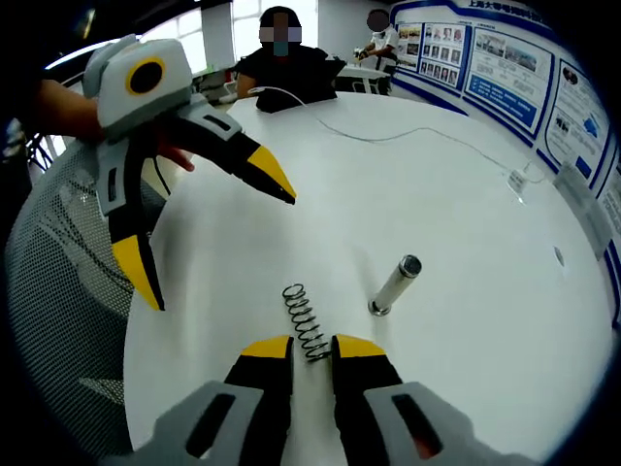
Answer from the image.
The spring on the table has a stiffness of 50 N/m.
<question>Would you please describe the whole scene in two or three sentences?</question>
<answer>A coiled spring and a metal pin are on a white table, with a gripper with yellow-tipped jaws at the bottom of the view and a similar one on the left. A person in dark clothing is on the far side of the table, and another person is further back. Blue and white display boards line the wall on the right.</answer>
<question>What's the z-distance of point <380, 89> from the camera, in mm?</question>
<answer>Approx. 1818 mm</answer>
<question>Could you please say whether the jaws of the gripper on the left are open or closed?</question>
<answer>They are open.</answer>
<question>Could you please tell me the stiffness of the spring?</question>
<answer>The spring's stiffness is 50 N/m.</answer>
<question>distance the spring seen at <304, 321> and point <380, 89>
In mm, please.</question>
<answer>Approx. 2596 mm</answer>
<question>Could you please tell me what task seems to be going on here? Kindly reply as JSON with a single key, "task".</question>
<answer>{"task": "using grippers to handle a spring and a metal pin, possibly to put them together"}</answer>
